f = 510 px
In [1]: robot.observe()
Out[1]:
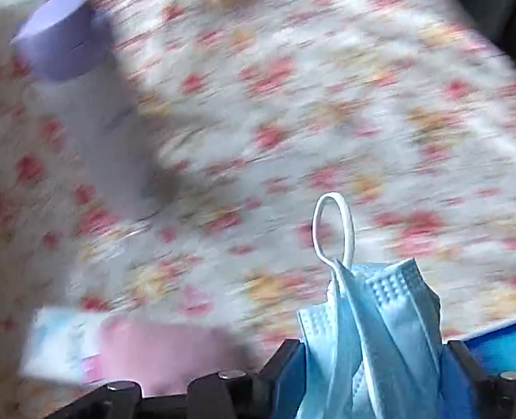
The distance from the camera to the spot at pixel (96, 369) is 0.289 meters.
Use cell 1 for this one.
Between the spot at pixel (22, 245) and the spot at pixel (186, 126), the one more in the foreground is the spot at pixel (22, 245).
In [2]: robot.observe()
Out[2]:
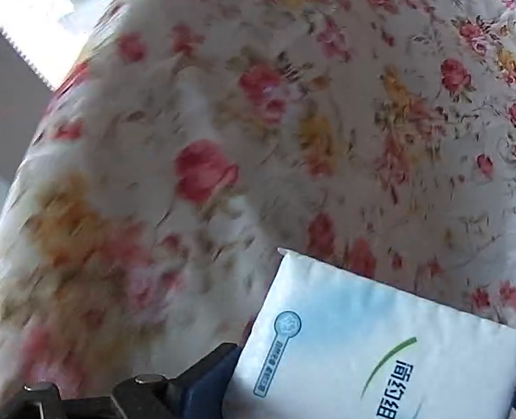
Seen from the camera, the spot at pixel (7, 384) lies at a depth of 0.133 meters.
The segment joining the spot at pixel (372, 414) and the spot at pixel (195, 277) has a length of 0.079 meters.
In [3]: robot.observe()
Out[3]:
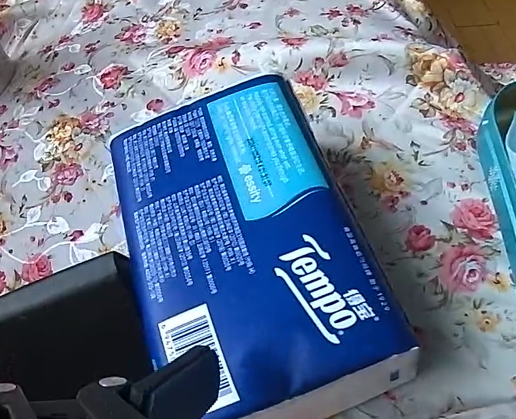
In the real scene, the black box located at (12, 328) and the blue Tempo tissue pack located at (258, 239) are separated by 0.119 meters, point to point.
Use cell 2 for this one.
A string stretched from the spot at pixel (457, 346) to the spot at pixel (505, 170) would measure 0.216 meters.
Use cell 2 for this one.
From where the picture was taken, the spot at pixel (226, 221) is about 0.179 meters away.
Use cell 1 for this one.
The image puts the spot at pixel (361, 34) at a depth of 0.482 meters.
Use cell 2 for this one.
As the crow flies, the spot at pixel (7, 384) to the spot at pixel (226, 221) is 0.093 meters.
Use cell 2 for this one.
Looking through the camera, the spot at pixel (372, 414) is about 0.108 meters away.
